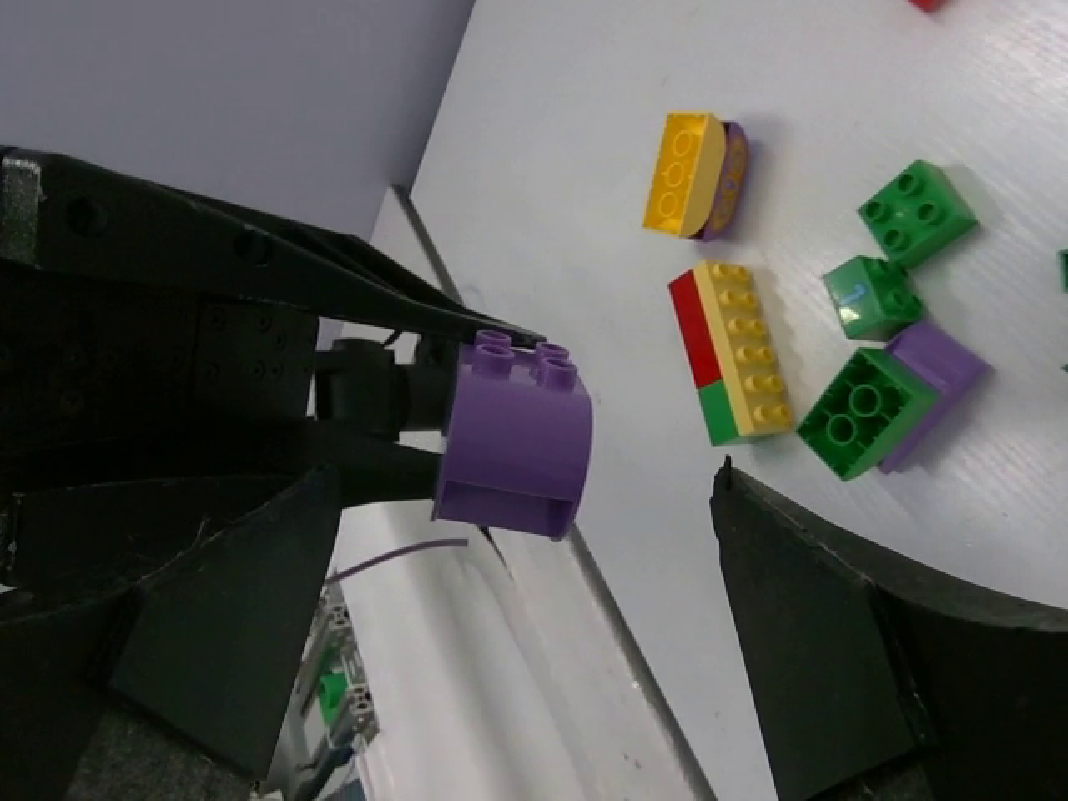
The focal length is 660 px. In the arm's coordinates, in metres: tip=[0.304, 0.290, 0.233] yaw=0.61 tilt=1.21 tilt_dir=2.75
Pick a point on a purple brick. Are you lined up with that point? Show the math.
Purple brick: pixel (508, 436)
Spot straight below the gripper: (964, 450)
Offset right in the picture: about 0.002 m
Offset up in the picture: about 0.010 m
Picture right, in the arm's axes = (cos(yaw), sin(yaw)) = (cos(0.61), sin(0.61)) = (0.820, 0.573)
Picture up, in the arm's axes = (-sin(yaw), cos(yaw)) = (-0.573, 0.820)
Move = offset right * picture right + offset up * picture up = 0.002 * (0.820, 0.573) + 0.010 * (-0.573, 0.820) = (-0.004, 0.009) m
Target = tip + move = (0.304, 0.290) + (-0.004, 0.009) = (0.300, 0.299) m
Distance to move = sqrt((-0.004)^2 + 0.009^2) = 0.010 m
Lined up (within 0.02 m)? 0.010 < 0.02, so yes
